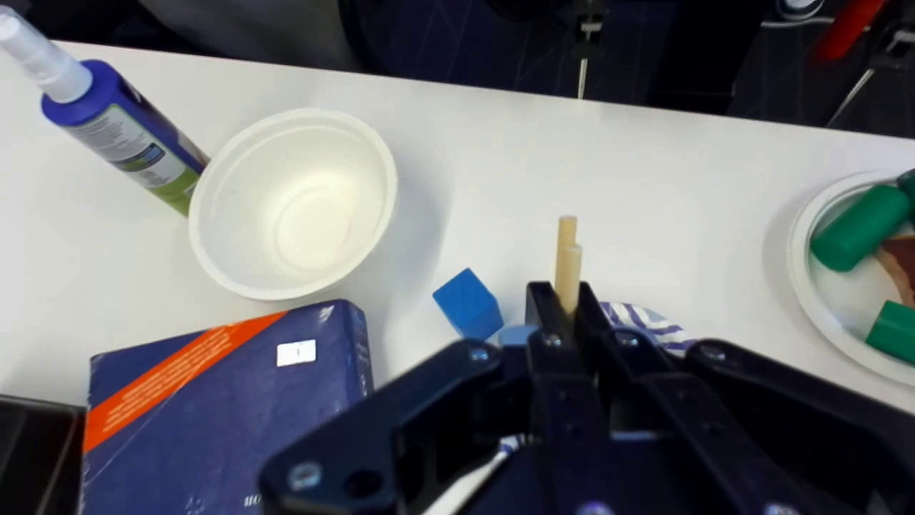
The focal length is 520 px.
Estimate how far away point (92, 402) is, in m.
0.343
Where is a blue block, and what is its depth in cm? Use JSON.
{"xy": [468, 305], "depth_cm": 32.1}
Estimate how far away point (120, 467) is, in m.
0.326
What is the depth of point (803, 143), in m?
0.394
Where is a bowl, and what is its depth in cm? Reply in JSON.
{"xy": [294, 199], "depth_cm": 42.7}
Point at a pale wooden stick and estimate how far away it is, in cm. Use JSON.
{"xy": [570, 256], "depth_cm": 16.0}
